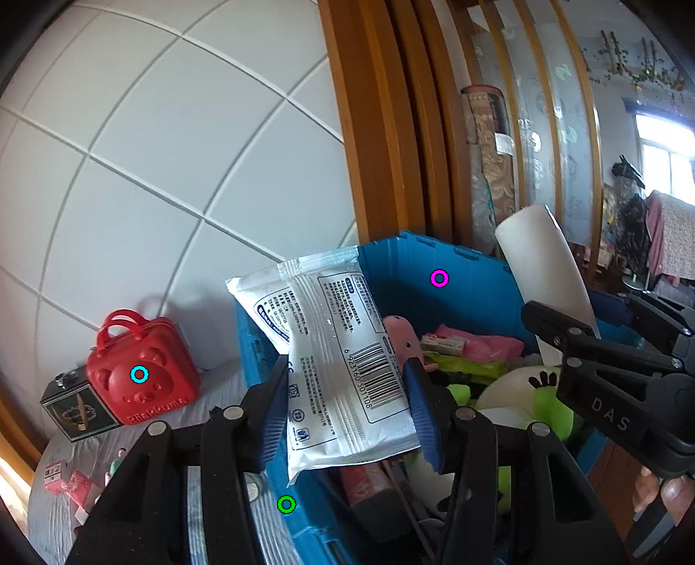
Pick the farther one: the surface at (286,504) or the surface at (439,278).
The surface at (439,278)
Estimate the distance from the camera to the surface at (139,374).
Roughly 47.2 centimetres
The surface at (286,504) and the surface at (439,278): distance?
Roughly 49.3 centimetres
